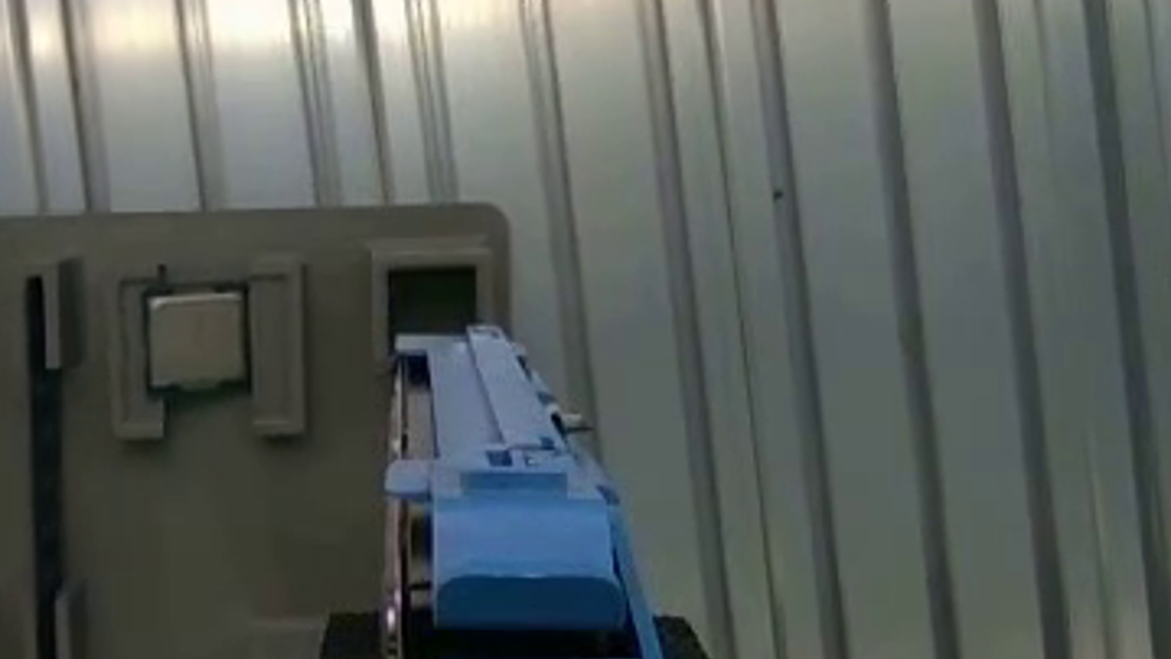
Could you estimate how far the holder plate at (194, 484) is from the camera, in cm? About 44.4 centimetres
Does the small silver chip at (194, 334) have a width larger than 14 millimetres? Yes
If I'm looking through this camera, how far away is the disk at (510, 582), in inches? About 4.7 inches
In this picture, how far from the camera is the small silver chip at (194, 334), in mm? About 433 millimetres
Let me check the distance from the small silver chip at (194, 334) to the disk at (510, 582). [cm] About 32.4 centimetres
